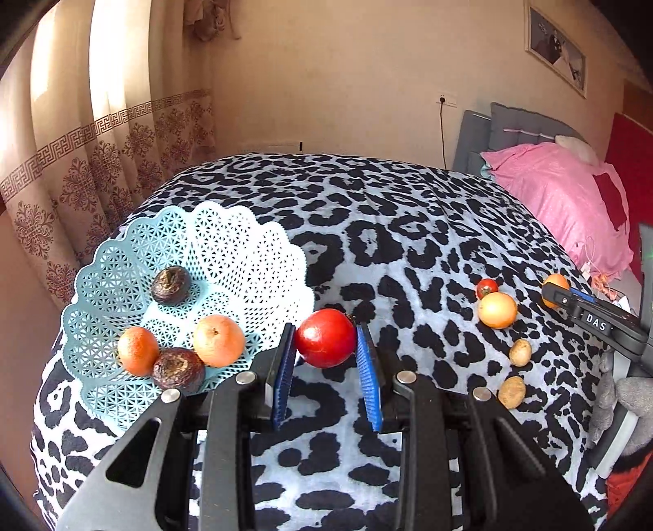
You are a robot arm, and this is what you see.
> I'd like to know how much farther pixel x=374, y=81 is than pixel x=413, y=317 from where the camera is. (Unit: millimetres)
999 millimeters.
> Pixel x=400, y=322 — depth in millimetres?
218 millimeters.
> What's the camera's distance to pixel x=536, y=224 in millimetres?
379 millimeters.
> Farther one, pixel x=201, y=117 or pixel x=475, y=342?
Pixel x=201, y=117.
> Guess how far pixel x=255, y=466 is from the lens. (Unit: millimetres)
122 millimeters.
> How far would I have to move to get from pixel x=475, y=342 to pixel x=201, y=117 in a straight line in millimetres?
1655 millimeters.
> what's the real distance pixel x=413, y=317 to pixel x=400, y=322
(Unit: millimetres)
15 millimeters.
